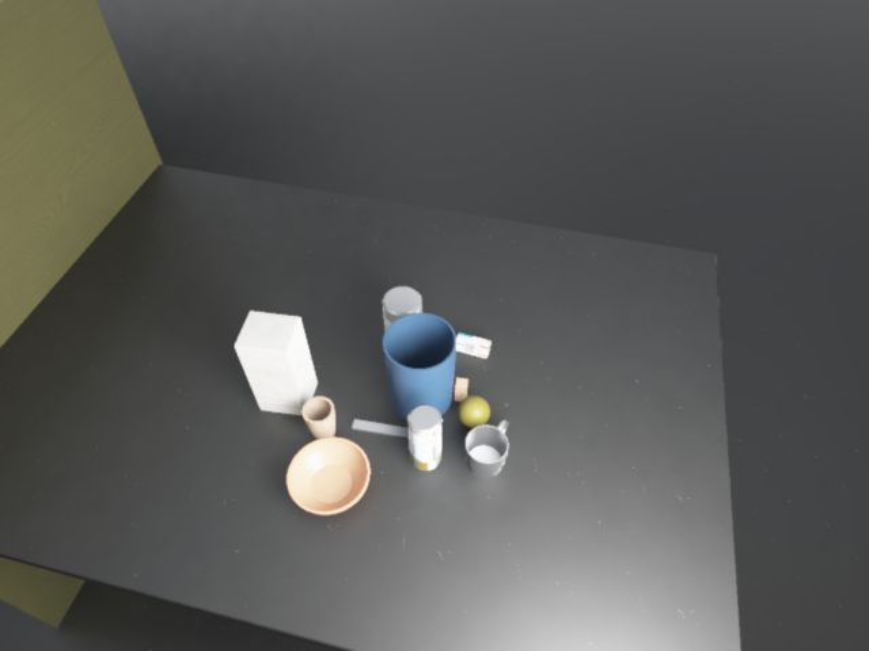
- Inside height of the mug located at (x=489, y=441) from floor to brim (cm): 6.0
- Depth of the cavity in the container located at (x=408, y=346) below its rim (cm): 16.1
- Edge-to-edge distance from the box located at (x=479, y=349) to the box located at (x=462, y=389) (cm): 9.3
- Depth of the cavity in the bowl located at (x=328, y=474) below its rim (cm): 3.5
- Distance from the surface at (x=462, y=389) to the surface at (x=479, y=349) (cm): 11.2
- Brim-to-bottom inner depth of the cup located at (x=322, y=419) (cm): 7.2
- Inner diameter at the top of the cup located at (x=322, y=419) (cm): 4.5
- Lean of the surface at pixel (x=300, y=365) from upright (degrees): 0
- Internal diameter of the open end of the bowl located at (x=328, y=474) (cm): 12.7
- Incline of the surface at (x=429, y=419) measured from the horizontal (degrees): 1
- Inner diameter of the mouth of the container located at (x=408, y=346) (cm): 11.5
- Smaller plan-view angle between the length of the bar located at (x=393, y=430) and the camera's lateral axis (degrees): 11
